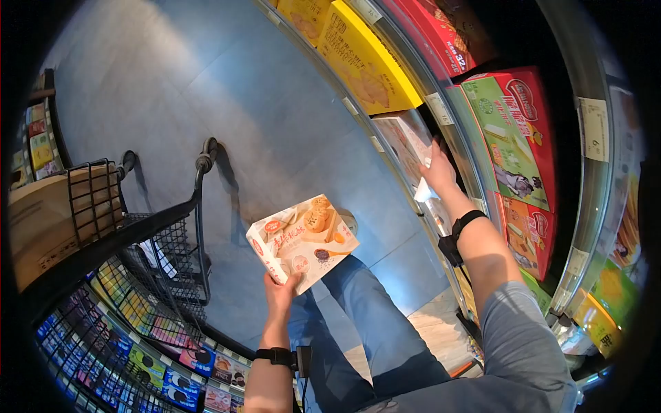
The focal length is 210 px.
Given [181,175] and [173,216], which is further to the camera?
[181,175]

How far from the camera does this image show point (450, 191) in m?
0.382

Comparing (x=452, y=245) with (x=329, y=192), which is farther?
(x=329, y=192)

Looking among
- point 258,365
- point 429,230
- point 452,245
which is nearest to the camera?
point 258,365

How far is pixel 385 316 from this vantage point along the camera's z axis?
0.465m

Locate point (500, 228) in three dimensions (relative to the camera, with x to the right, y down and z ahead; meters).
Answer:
(0.401, 0.046, 0.388)

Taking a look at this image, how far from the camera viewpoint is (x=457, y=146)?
355 millimetres

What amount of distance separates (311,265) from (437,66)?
1.621ft

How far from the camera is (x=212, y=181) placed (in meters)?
0.781

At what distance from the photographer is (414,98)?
1.143ft

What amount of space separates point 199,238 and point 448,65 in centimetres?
89.8

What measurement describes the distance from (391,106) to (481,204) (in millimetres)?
307

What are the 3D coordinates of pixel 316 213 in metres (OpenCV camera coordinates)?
(-0.045, 0.010, 0.605)

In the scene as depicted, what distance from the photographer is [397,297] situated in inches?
51.92

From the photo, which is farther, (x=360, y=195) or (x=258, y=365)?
(x=360, y=195)

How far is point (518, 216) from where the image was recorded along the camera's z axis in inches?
11.85

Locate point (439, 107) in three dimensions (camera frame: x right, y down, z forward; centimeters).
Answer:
(19.3, -18.4, 31.4)

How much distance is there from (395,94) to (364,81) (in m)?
0.116

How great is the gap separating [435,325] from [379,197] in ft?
4.943

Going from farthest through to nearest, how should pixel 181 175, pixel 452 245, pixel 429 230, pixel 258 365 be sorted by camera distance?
pixel 429 230, pixel 181 175, pixel 452 245, pixel 258 365

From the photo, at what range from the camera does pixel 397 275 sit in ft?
3.940

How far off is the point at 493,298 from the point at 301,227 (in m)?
0.456

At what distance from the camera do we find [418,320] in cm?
147.9
